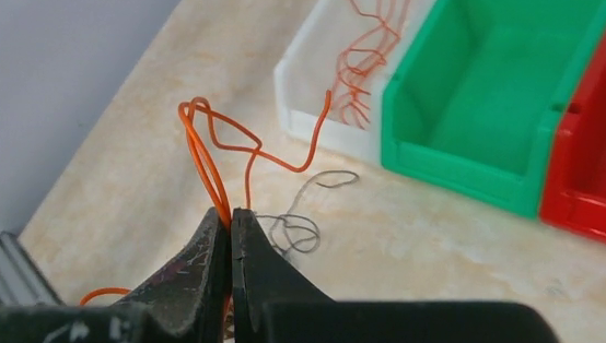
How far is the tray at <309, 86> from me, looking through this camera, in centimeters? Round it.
Approx. 47cm.
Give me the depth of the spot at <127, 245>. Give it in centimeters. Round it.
Approx. 56cm.
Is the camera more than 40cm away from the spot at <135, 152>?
Yes.
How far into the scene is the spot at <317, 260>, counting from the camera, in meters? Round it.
Approx. 0.42m.
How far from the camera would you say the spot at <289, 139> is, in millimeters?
Approx. 506mm.
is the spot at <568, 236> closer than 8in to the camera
No.
